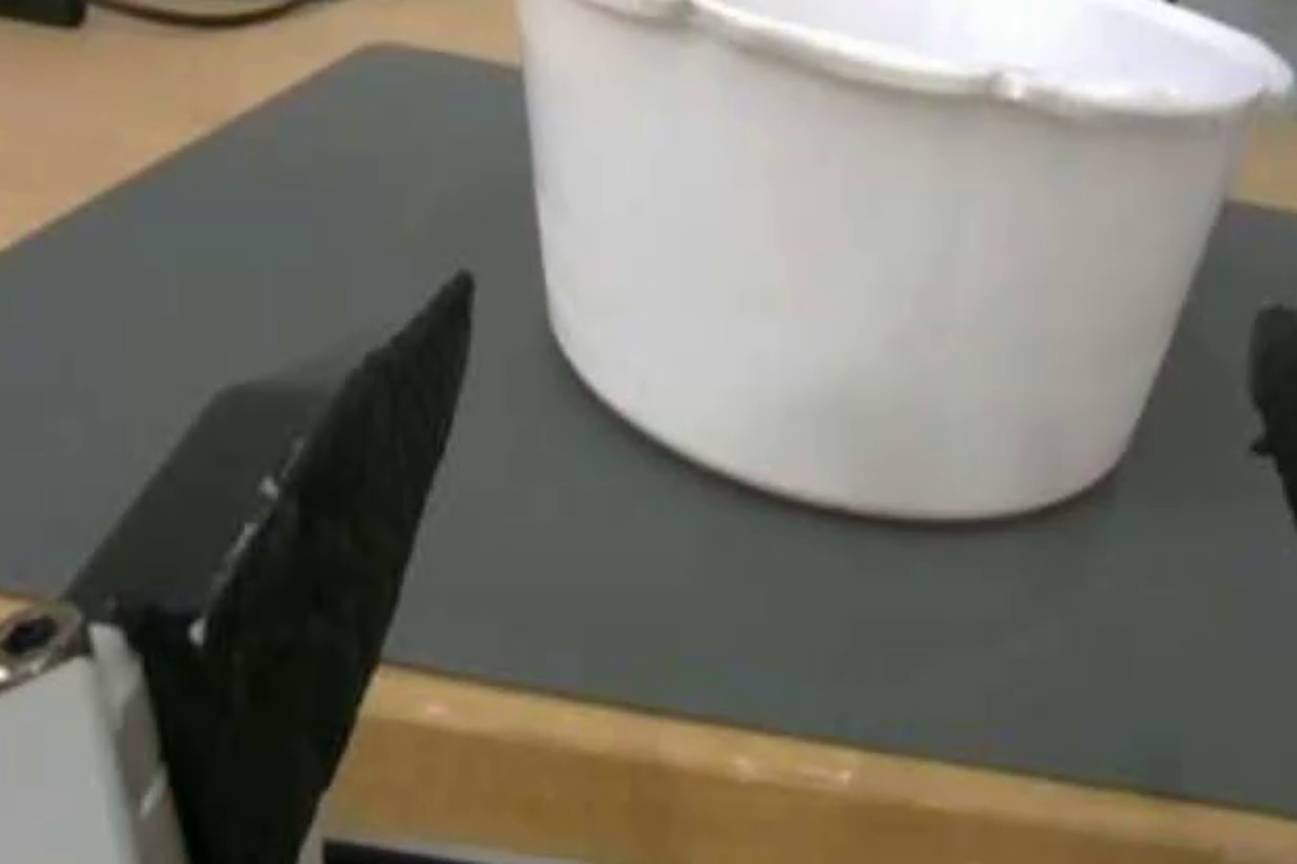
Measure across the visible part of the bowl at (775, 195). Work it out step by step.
Physical size ≈ 18.2 cm
Edge pixels: (528, 134), (1186, 298)
Apparent size = √((1186 - 528)² + (298 - 134)²) = 678 px
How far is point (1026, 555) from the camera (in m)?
0.273
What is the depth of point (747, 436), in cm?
26.3
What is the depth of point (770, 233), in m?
0.236
